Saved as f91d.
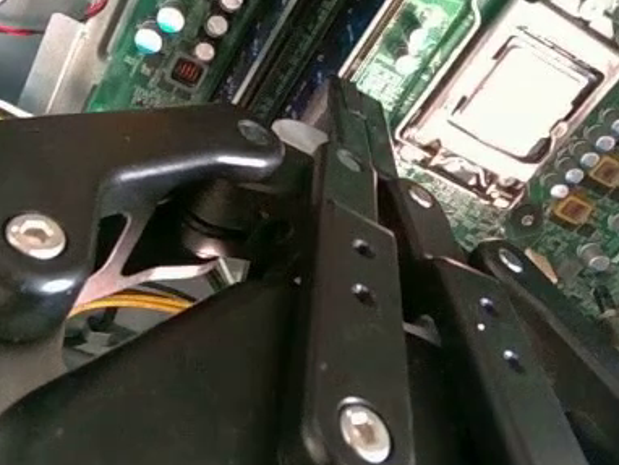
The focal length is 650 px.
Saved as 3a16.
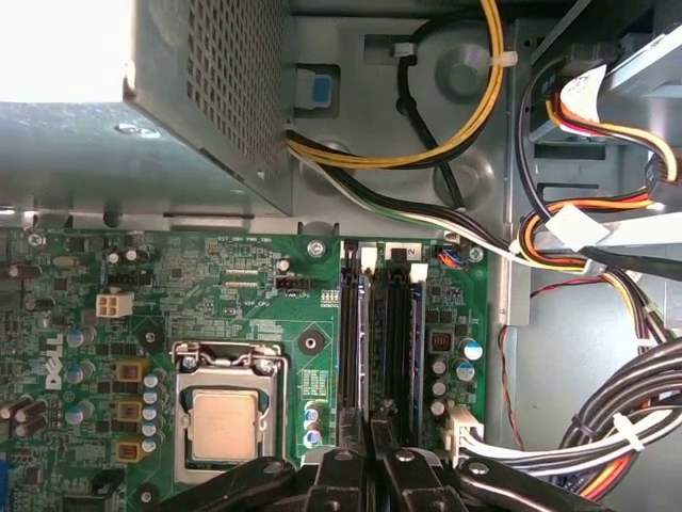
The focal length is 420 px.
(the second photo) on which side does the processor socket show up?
Left.
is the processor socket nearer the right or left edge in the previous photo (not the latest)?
Right.
